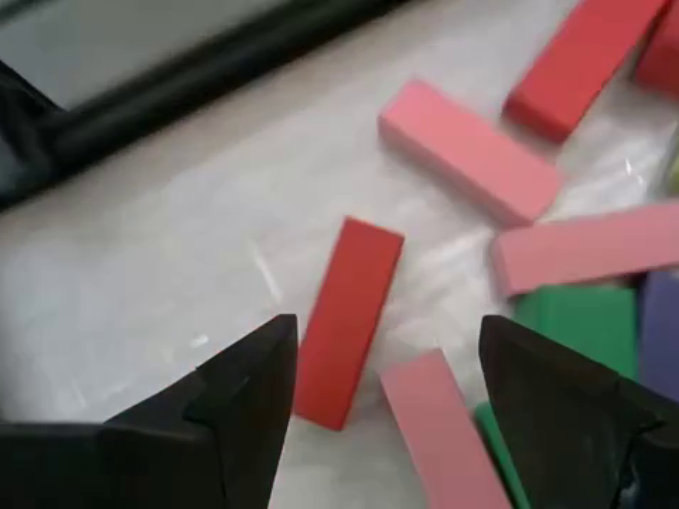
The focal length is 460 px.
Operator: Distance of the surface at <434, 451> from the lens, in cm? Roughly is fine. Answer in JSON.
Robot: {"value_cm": 15}
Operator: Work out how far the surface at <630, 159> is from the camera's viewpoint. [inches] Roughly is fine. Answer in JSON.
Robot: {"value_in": 7}
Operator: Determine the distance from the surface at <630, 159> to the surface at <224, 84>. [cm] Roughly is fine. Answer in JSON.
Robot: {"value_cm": 17}
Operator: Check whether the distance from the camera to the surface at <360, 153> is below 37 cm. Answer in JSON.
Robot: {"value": true}
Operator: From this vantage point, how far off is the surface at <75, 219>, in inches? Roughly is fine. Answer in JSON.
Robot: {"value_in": 8}
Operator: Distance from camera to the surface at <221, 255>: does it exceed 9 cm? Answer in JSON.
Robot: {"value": true}
